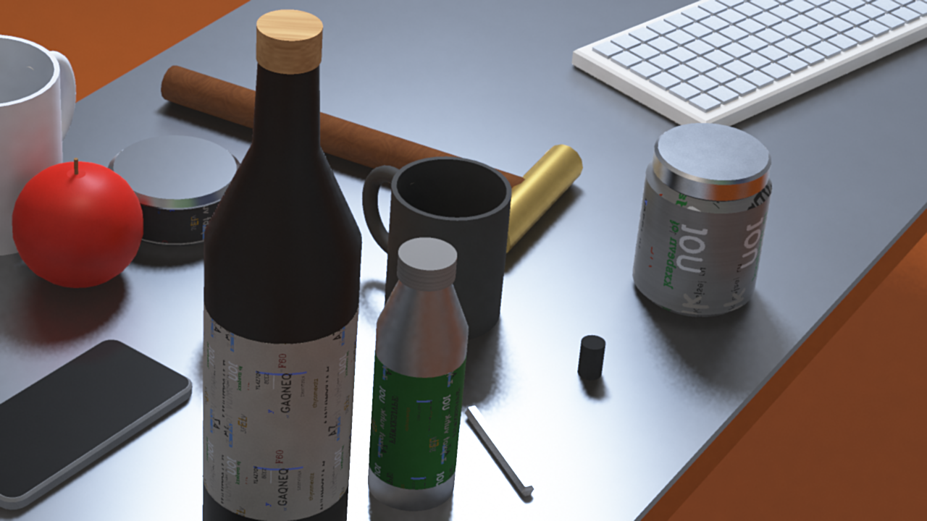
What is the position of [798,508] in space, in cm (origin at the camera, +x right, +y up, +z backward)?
(32.5, -24.1, -217.3)

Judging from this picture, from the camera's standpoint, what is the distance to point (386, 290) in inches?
52.97

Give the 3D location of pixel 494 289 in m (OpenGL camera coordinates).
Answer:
(0.018, -0.017, -1.330)

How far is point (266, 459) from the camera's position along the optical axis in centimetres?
110.4

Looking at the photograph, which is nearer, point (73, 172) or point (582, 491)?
point (582, 491)

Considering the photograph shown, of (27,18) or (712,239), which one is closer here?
(712,239)

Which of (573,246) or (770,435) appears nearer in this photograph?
(573,246)

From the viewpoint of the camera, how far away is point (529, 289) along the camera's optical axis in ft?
4.545

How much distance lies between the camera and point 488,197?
4.409 feet

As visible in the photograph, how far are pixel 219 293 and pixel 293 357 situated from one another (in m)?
0.047

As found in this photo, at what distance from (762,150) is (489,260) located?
182mm

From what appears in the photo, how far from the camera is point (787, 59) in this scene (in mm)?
1624

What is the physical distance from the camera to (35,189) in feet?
4.330

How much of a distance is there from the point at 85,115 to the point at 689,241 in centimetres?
44.2

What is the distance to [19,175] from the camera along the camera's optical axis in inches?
53.17

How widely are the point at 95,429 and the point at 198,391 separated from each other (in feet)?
0.235

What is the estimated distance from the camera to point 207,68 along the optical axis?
158.8 centimetres

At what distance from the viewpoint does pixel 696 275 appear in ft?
4.425

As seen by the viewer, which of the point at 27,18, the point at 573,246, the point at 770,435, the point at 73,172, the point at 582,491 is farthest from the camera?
the point at 27,18

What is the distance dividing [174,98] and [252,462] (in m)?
0.483

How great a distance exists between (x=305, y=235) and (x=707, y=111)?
1.891 ft

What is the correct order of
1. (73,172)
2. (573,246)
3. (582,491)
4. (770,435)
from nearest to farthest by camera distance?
1. (582,491)
2. (73,172)
3. (573,246)
4. (770,435)

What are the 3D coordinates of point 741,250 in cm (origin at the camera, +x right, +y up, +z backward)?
(16.7, 0.6, -134.5)
